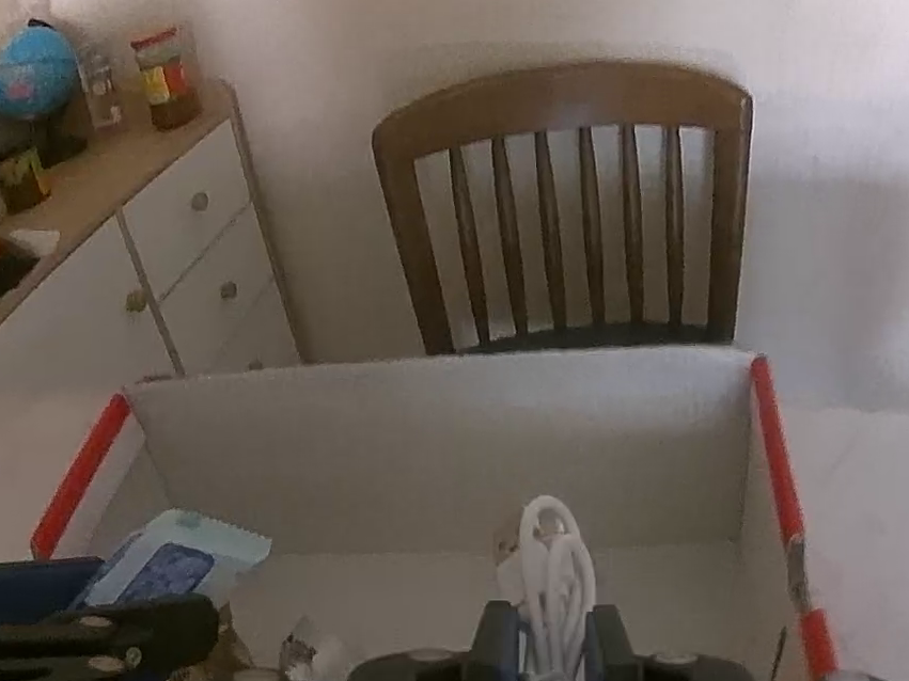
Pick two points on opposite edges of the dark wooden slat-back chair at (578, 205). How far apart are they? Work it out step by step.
Actual span ≈ 43.9 cm
Edges: (385, 212), (745, 199)
Span in pixels = √((745 - 385)² + (212 - 199)²) = 360 px
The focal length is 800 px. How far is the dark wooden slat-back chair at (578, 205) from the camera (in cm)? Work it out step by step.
Depth = focal length · actual span / span in pixels = 800 · 43.9 / 360 = 97.6 cm
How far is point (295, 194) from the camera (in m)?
1.07
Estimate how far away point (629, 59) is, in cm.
89.9
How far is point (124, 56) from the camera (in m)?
0.93
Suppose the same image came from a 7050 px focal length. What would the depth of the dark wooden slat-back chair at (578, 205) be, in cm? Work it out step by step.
Depth = focal length · actual span / span in pixels = 7050 · 43.9 / 360 = 859.7 cm
